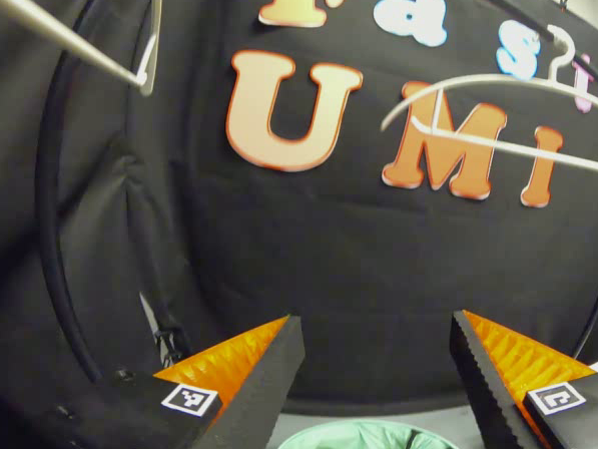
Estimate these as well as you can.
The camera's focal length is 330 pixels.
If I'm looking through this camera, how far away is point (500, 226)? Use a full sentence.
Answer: Point (500, 226) has a depth from the camera of 78.5 cm.
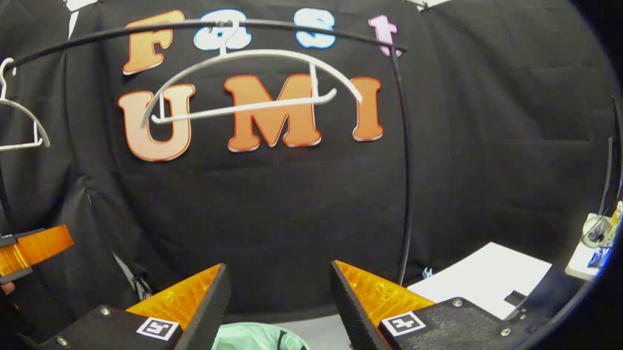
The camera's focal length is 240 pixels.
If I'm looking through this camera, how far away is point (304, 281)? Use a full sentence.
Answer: Point (304, 281) has a depth from the camera of 106.2 cm.
